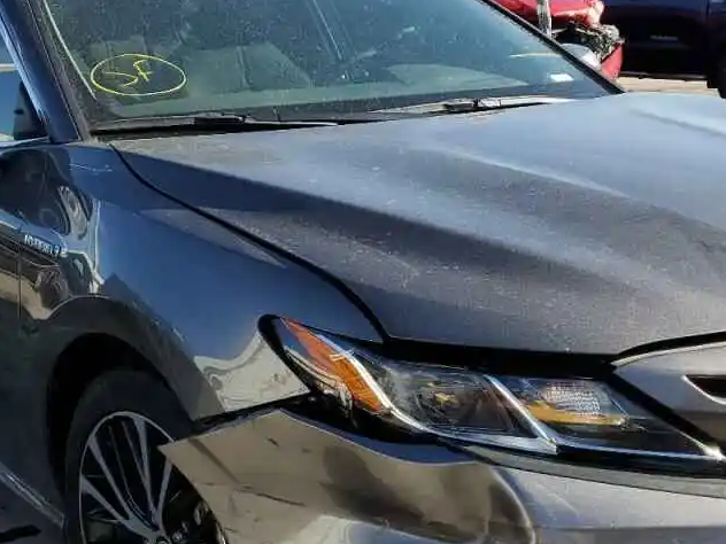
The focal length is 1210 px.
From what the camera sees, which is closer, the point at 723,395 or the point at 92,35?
the point at 723,395

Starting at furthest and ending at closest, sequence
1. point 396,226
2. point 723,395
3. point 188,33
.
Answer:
point 188,33
point 396,226
point 723,395

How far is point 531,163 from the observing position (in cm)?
244

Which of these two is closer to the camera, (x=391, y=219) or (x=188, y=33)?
(x=391, y=219)

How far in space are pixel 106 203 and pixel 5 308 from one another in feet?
1.52

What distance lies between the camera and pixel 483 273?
1915 mm

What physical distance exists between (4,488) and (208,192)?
111cm

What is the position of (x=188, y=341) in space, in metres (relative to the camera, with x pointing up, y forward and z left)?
(-0.12, 2.05, 0.29)

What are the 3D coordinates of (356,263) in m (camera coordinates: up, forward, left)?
(0.01, 1.95, 0.01)

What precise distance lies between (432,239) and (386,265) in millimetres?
118

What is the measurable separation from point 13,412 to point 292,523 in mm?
1098

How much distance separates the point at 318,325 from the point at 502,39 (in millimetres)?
1814

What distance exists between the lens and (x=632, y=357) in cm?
177

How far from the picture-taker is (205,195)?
224cm

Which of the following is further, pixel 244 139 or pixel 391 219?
pixel 244 139

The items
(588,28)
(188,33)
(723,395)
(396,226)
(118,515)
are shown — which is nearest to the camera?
(723,395)

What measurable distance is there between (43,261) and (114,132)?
309 millimetres

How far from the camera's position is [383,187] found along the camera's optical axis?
226 cm

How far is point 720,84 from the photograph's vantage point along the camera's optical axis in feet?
38.8

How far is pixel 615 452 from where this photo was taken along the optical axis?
1716mm

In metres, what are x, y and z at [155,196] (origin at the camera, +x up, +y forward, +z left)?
(0.14, 2.28, 0.39)

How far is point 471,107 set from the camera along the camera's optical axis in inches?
117

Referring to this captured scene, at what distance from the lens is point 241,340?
6.44ft
